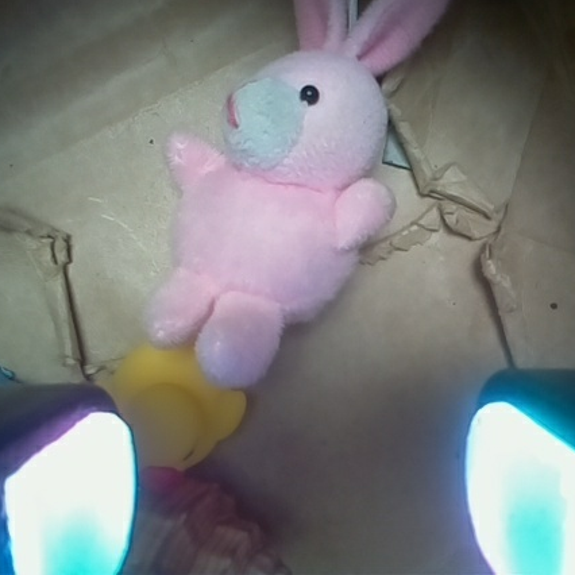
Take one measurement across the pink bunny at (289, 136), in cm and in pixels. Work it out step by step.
Actual size ≈ 4.3 cm
Edges: (228, 96), (395, 206)
Apparent size = √((395 - 228)² + (206 - 96)²) = 200 px
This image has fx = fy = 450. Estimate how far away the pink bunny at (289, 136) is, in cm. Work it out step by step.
Distance = focal length × actual size / apparent size = 450 × 4.3 / 200 = 9.7 cm
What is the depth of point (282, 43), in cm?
11.7
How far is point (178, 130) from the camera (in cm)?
12.0
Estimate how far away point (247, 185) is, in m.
0.096
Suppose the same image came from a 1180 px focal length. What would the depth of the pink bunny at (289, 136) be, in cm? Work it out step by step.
Distance = focal length × actual size / apparent size = 1180 × 4.3 / 200 = 25.4 cm
